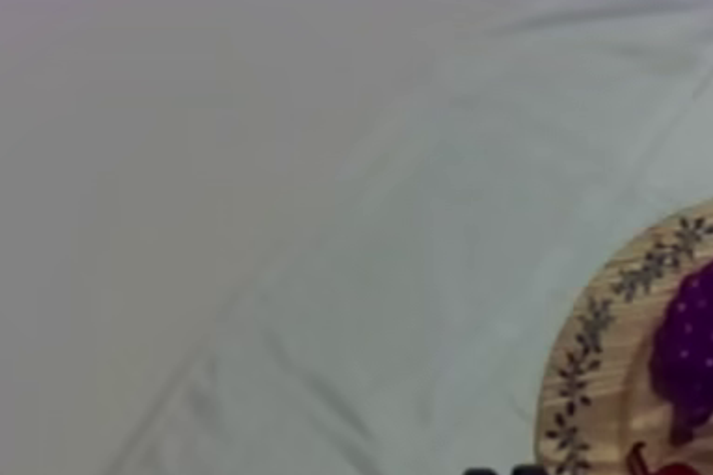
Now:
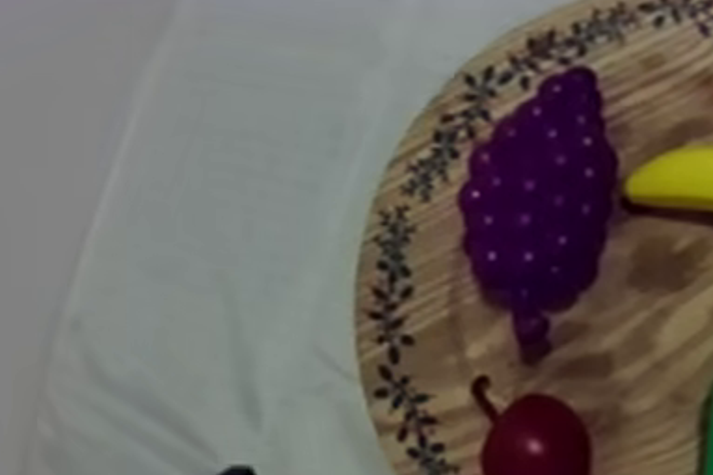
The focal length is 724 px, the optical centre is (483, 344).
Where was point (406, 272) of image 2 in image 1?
[598, 350]
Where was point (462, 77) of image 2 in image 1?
[678, 218]
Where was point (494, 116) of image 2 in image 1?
[696, 255]
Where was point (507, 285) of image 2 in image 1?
[682, 380]
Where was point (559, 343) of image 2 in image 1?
[700, 436]
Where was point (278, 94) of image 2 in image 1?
[520, 178]
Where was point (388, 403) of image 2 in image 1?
[555, 443]
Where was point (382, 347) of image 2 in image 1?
[563, 400]
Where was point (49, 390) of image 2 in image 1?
[218, 344]
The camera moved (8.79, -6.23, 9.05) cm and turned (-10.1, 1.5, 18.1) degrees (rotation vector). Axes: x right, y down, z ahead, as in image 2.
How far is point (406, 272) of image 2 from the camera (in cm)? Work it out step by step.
In image 1: (598, 350)
Lens distortion: small
Corrected for the turn = (598, 350) rotated by (10.1, -1.5, -18.1) degrees = (557, 190)
Disparity in x = 557 − 406 = 151 px
Pixels from centre = 557 − 483 = 74 px
Depth = (focal length × move right − pixels from centre × move ahead) / disparity = (724 × 8.79 − 74 × 9.05) / 151 = (6363.96 − 669.7) / 151 = 5694.26 / 151 = 37.7 cm
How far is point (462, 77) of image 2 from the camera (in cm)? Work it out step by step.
In image 1: (678, 218)
Lens distortion: too large to triangulate
Estimated depth ≈ 36.9 cm
